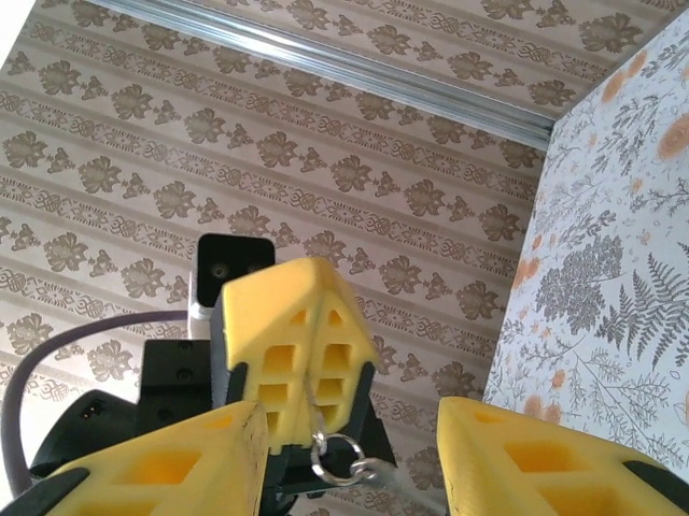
| fingertips to the key located at (379, 475) along approach axis | 5 cm |
| the key located at (379, 475) side relative to gripper (left/right) | right |
| vertical aim offset for the key located at (379, 475), gripper frame | down: 8 cm |
